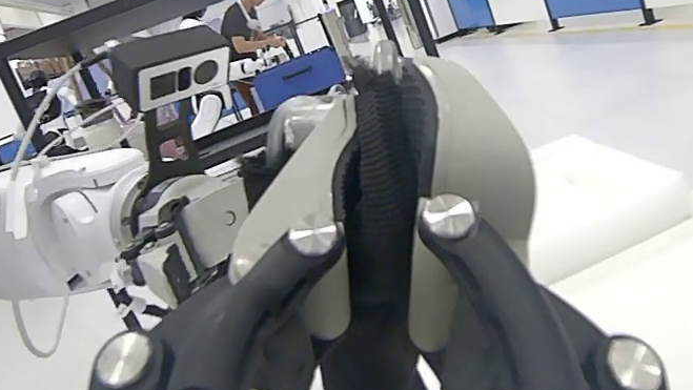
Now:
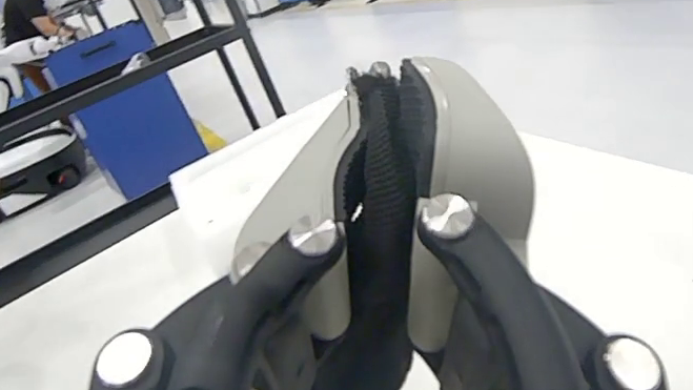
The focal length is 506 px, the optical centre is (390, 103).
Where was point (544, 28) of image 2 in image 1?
out of view
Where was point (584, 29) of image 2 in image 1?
out of view
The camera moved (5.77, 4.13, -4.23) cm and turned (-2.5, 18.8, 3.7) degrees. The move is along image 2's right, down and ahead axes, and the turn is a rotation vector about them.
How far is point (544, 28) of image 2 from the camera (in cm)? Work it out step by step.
Match in image 1: out of view, so can't triangulate
Depth ≈ 278.2 cm
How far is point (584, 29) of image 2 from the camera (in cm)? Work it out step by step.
Match in image 1: out of view, so can't triangulate
Depth ≈ 257.4 cm
